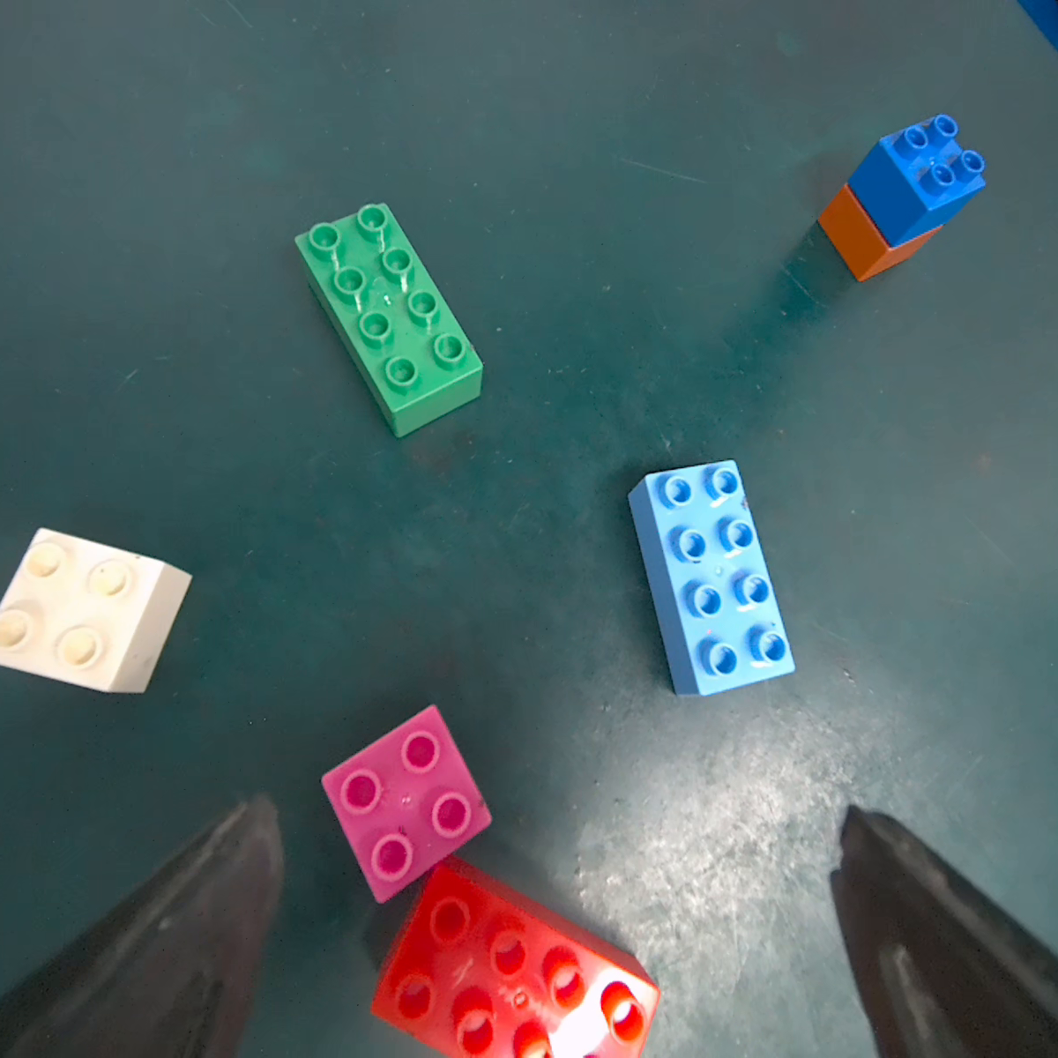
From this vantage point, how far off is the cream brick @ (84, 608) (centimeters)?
I'd estimate 14.5 centimeters.

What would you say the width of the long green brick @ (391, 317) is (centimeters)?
Probably around 3.1 centimeters.

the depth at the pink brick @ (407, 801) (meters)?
It's 0.145 meters away.

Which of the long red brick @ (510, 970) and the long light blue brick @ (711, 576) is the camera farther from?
The long light blue brick sits farther back.

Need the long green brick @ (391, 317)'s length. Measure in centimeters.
It's about 6.7 centimeters long.

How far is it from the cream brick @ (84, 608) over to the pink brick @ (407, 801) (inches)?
My estimate is 3.6 inches.

